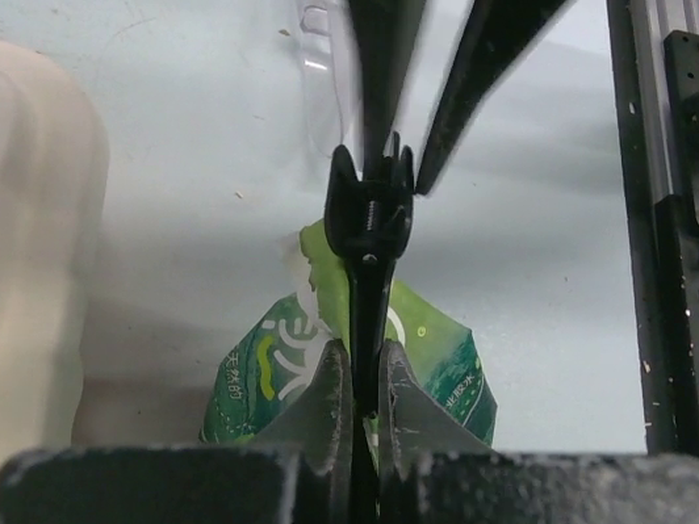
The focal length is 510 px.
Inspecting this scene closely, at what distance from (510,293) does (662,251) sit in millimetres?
143

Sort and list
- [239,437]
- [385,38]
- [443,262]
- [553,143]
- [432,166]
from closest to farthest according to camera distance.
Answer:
[385,38] < [432,166] < [239,437] < [443,262] < [553,143]

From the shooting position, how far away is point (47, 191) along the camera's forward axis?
0.211 meters

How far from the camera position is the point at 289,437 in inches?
3.24

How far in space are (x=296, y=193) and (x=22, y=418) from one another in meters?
0.213

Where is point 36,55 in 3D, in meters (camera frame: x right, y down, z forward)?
(-0.139, -0.092, 0.238)

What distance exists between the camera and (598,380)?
339 mm

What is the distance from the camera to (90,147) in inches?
8.93

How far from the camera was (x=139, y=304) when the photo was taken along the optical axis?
31.2 centimetres

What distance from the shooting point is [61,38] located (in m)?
0.366

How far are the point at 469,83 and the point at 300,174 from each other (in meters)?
0.255

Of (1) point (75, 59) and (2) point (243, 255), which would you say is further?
(1) point (75, 59)

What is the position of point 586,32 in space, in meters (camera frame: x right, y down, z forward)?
(0.209, -0.203, 0.449)

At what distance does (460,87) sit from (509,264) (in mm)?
265

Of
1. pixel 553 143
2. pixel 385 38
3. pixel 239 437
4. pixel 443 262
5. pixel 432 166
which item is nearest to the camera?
pixel 385 38

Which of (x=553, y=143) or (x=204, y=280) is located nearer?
(x=204, y=280)

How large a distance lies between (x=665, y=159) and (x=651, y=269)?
96 mm

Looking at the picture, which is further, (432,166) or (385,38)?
(432,166)

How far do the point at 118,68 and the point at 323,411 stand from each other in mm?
350

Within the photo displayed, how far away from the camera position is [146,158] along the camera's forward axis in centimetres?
34.5

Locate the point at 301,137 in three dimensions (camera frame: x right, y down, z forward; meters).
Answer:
(-0.033, -0.087, 0.367)

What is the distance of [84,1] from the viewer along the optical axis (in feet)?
1.244

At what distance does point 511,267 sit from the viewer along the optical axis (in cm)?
35.8
